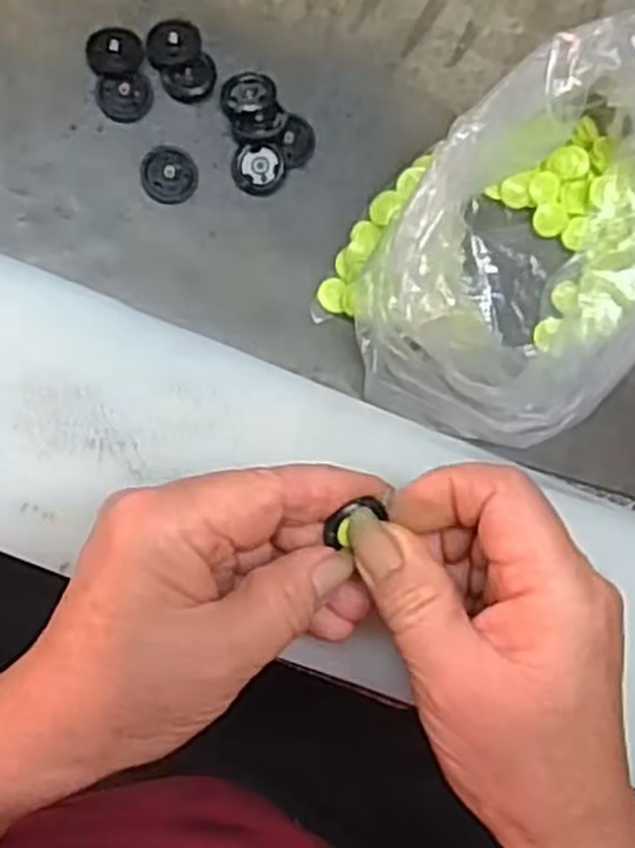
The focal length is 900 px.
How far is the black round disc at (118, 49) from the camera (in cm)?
32.5
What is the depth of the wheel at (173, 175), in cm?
32.4
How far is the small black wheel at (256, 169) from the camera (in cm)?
32.8
